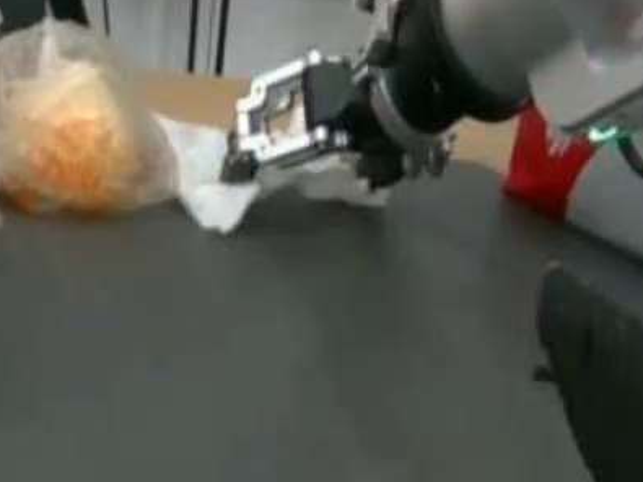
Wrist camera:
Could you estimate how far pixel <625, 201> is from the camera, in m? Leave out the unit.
0.521
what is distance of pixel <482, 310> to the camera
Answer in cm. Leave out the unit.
43.0
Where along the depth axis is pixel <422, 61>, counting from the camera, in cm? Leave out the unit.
39.4
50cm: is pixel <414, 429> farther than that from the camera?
Nope
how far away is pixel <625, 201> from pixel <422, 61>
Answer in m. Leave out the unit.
0.191
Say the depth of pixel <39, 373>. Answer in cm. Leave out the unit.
29.3
